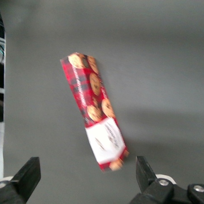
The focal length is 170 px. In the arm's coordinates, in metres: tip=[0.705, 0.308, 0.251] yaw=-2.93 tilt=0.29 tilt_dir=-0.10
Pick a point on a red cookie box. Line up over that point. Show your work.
Red cookie box: at (94, 111)
Where the gripper would land: (121, 117)
Error right in the picture ~ -0.047 m
Error up in the picture ~ 0.024 m
Picture right, in the arm's axes = (cos(yaw), sin(yaw)) = (cos(-2.93), sin(-2.93)) = (-0.978, -0.210)
Picture up, in the arm's axes = (-sin(yaw), cos(yaw)) = (0.210, -0.978)
Move = error right * picture right + error up * picture up = -0.047 * (-0.978, -0.210) + 0.024 * (0.210, -0.978) = (0.051, -0.014) m
Goal = tip + move = (0.705, 0.308) + (0.051, -0.014) = (0.756, 0.294) m
Distance to move = sqrt(0.051**2 + (-0.014)**2) = 0.053 m
Already lined up (within 0.02 m)? 0.053 >= 0.02, so no
